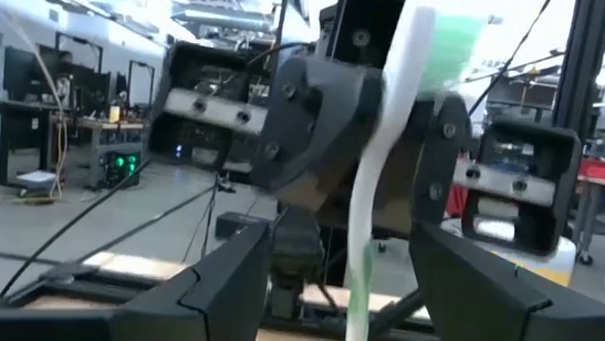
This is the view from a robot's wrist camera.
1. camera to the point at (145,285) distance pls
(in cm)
Approximately 57.5 cm.
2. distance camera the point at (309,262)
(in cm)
About 51.7 cm from the camera.
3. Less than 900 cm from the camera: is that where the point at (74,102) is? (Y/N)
Y.
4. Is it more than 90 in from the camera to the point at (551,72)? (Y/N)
Y.
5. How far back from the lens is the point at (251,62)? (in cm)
The depth is 16.4 cm.
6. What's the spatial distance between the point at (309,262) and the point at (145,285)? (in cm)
They're about 27.3 cm apart.
